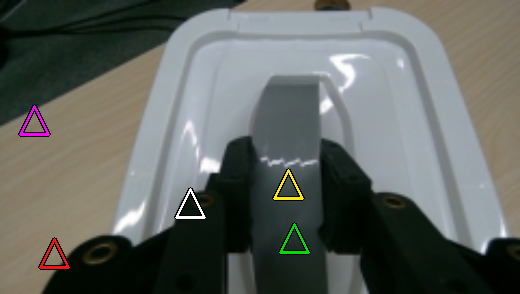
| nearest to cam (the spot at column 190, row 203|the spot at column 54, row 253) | The spot at column 190, row 203. |
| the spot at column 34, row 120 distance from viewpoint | 31.0 cm. |
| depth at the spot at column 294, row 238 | 8.6 cm. |
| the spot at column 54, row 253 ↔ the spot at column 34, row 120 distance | 16.5 cm. |
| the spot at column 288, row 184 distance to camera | 8.9 cm. |
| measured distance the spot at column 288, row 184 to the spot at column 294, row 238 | 1.7 cm. |
